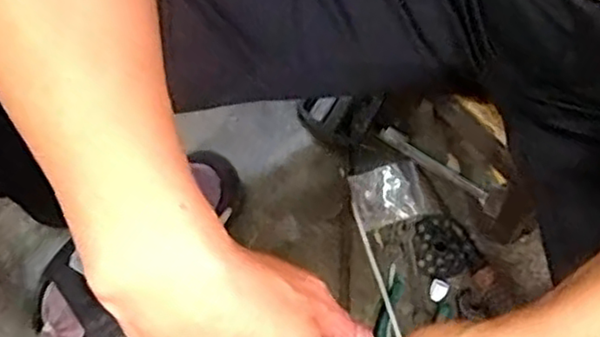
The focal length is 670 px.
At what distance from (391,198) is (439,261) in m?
0.094

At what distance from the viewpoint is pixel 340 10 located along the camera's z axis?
0.419 metres

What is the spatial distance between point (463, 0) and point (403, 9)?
39 millimetres

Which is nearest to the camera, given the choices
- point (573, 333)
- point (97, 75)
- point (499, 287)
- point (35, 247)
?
point (97, 75)

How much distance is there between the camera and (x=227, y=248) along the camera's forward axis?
0.303 metres

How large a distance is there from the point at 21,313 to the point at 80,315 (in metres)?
0.112

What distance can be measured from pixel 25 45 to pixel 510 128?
34.2cm

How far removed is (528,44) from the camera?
412mm

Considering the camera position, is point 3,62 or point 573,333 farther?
point 573,333

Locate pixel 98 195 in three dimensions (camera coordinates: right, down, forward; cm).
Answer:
(-8.3, 1.1, 29.1)

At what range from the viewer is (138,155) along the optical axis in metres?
0.294

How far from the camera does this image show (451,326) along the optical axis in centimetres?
41.4

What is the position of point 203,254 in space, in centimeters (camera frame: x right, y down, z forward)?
(-4.1, 3.7, 29.7)

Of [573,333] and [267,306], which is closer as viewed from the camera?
[267,306]

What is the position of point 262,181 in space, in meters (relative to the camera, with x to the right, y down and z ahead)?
(-0.046, 0.015, 0.847)

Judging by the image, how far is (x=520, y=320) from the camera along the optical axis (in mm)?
394

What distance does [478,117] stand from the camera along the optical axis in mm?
566

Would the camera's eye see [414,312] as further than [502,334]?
Yes

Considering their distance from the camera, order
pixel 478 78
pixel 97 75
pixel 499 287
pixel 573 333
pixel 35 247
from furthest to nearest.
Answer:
pixel 35 247
pixel 499 287
pixel 478 78
pixel 573 333
pixel 97 75

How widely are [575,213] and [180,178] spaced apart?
0.309m

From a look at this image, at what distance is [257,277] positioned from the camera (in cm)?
31.2

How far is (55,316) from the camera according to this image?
2.513ft

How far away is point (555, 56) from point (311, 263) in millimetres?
476
